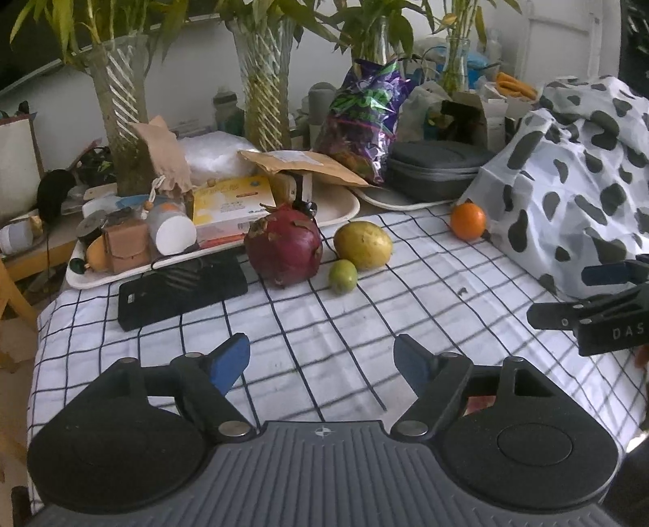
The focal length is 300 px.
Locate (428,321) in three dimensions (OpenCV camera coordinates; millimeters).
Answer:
(104, 51, 281)

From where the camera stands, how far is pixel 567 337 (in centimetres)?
25.2

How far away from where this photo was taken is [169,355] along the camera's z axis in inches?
9.51

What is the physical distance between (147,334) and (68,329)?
0.114 metres

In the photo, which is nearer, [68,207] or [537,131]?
[537,131]

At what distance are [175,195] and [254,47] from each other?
24.9cm

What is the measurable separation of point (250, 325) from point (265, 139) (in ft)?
1.036

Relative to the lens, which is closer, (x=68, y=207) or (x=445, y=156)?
(x=445, y=156)

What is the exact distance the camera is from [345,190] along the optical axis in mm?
459

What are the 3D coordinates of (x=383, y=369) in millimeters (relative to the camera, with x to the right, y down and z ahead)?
(52, 84, 242)

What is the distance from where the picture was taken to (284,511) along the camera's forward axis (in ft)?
0.124

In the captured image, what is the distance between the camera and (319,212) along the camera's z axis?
42.6cm

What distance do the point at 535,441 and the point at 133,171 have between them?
53.5 centimetres

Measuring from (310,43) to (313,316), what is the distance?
36.18 inches

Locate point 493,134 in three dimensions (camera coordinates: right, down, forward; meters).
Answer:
(0.343, -0.272, 0.491)

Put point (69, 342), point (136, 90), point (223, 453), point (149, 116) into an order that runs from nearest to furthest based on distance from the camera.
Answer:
point (223, 453) < point (69, 342) < point (136, 90) < point (149, 116)

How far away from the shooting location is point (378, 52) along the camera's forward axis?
1.461 ft

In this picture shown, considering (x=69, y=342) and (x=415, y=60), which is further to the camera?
(x=415, y=60)

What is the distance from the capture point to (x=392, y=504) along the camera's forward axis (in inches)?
1.53

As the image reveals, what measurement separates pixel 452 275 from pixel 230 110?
707 millimetres

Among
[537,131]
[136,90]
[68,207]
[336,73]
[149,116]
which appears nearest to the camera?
[136,90]

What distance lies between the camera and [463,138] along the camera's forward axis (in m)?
0.550

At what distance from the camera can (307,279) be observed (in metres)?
0.314
